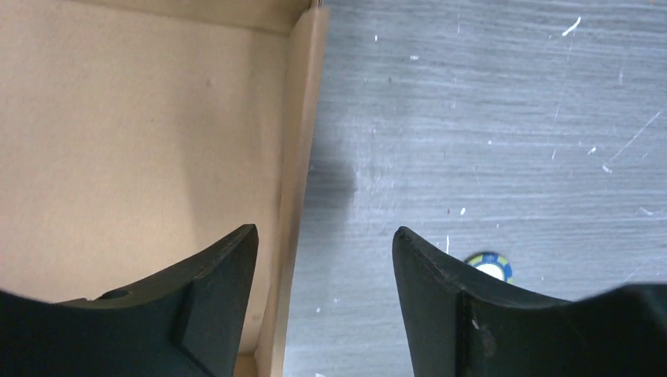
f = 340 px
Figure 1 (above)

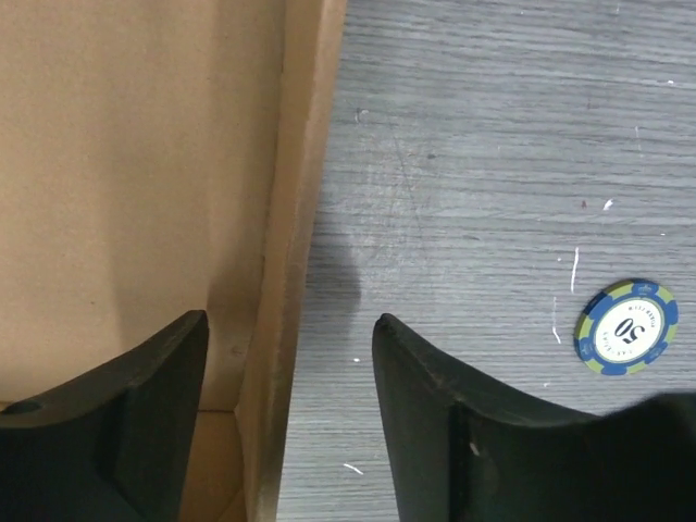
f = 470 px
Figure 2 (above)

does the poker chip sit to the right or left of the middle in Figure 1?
Right.
